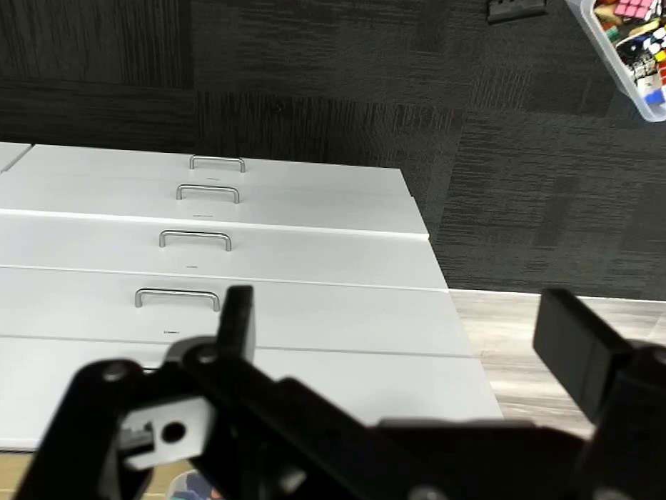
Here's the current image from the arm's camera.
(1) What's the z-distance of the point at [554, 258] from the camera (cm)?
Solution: 145.1
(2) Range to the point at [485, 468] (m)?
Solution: 0.088
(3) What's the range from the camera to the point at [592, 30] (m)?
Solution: 1.035
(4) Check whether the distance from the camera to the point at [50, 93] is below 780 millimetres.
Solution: no
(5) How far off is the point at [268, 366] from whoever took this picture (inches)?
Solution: 24.1
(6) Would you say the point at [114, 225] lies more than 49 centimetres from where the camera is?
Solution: yes
